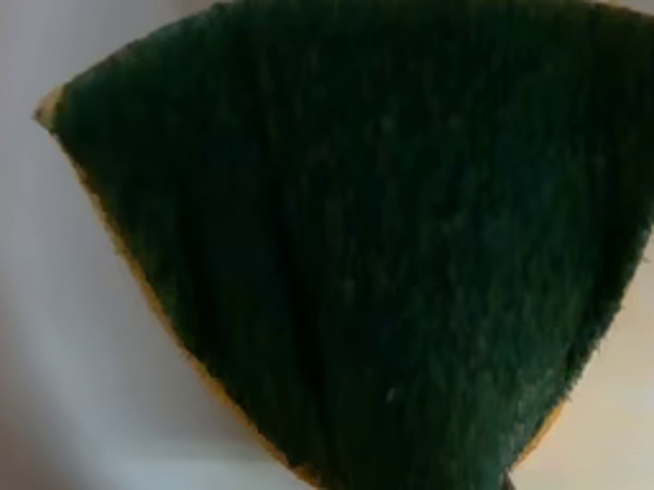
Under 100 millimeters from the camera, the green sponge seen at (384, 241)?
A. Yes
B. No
A. Yes
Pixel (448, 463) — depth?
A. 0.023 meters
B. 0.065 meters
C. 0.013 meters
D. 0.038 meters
B. 0.065 meters
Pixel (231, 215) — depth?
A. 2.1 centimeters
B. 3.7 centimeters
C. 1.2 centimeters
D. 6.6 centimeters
D. 6.6 centimeters
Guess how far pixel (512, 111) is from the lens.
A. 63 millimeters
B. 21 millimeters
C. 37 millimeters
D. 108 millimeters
A. 63 millimeters
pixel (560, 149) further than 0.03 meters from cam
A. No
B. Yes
B. Yes
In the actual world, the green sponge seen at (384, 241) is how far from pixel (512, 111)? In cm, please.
1.4 centimeters
